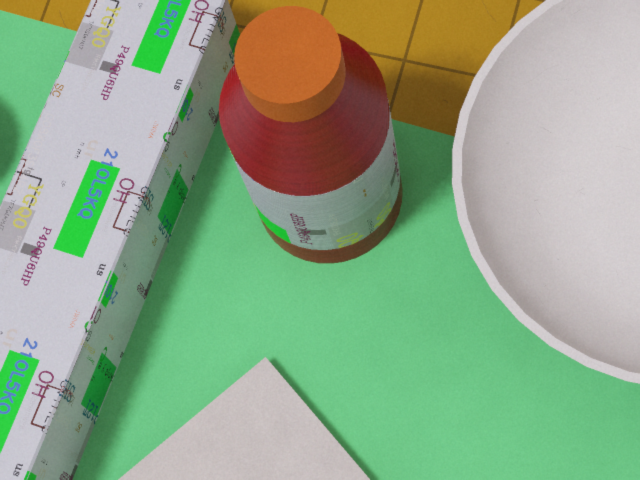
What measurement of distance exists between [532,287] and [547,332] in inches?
1.15

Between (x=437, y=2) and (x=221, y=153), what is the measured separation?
0.10 meters

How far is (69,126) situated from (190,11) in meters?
0.06

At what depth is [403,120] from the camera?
52.9 centimetres

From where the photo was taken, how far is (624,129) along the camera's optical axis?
0.51 m

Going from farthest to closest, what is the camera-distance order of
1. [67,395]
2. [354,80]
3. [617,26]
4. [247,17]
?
[247,17] > [617,26] > [67,395] > [354,80]

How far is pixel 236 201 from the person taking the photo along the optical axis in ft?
1.72

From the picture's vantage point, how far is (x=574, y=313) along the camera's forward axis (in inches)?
19.00

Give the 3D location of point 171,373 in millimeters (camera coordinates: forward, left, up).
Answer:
(506, 50, -45)

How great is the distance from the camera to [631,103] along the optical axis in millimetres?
514

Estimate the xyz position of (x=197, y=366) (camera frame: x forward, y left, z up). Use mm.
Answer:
(506, 41, -43)

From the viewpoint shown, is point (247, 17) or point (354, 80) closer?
point (354, 80)

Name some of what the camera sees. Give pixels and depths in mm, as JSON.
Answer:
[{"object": "bottle", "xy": [312, 136], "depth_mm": 430}]

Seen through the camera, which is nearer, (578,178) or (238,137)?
(238,137)

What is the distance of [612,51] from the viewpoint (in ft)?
1.67

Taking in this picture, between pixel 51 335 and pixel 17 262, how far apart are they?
28 mm

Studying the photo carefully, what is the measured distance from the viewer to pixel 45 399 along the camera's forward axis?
0.46 metres

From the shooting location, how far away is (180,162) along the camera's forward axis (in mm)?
508
